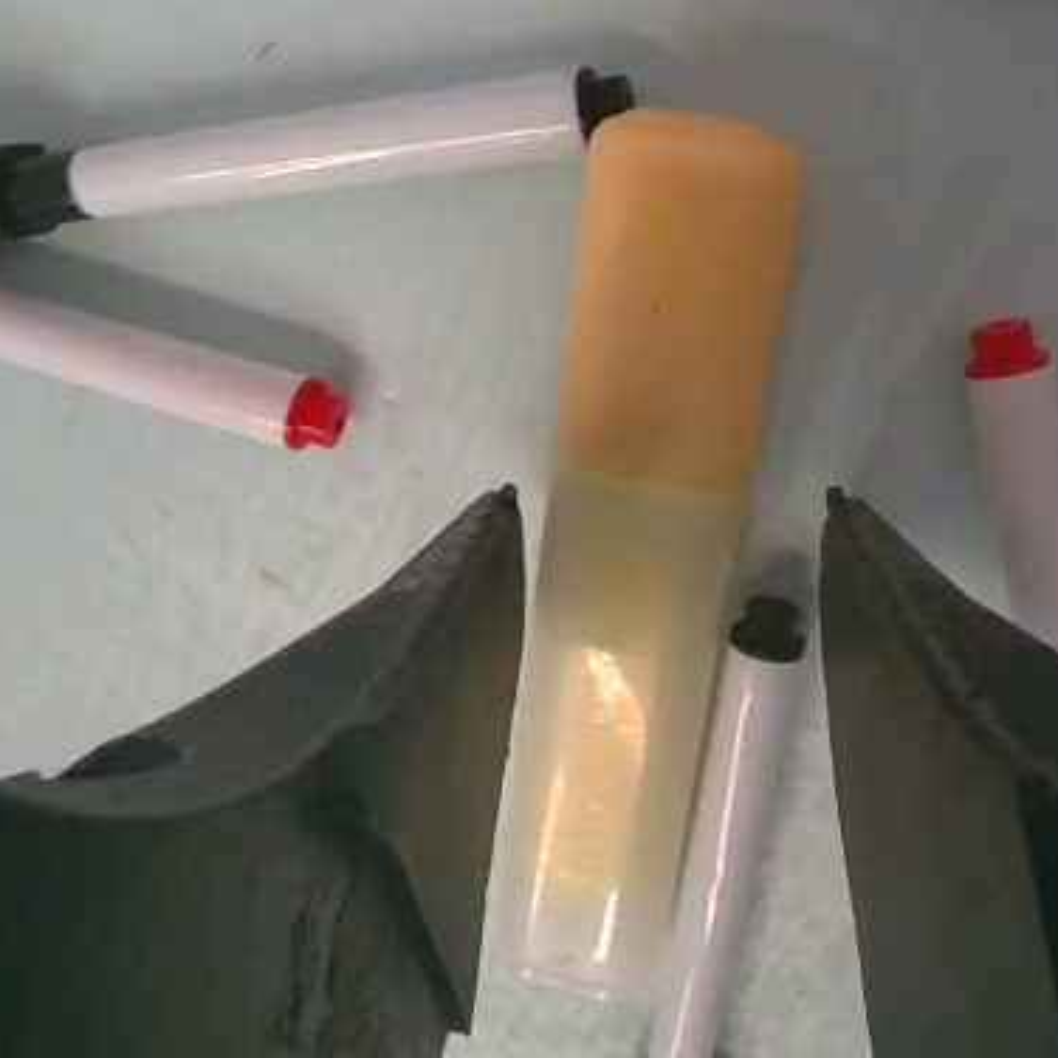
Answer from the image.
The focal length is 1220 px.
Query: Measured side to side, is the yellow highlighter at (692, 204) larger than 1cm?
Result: yes
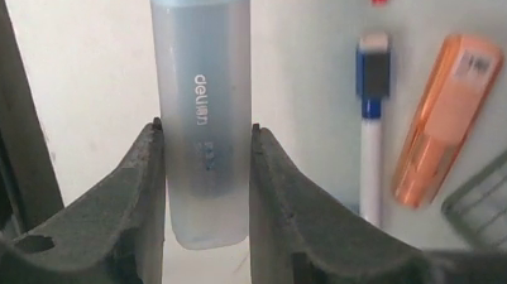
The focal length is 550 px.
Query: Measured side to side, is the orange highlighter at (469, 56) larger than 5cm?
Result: no
